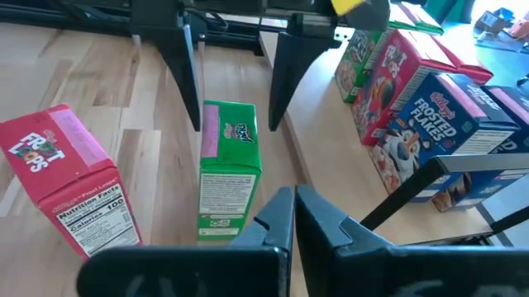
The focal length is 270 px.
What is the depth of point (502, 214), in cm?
30.2
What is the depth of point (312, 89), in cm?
39.8
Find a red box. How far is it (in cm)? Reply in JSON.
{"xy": [414, 57], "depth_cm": 26.0}
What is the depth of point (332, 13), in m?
0.170
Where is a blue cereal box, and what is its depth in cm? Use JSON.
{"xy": [450, 122], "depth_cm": 22.1}
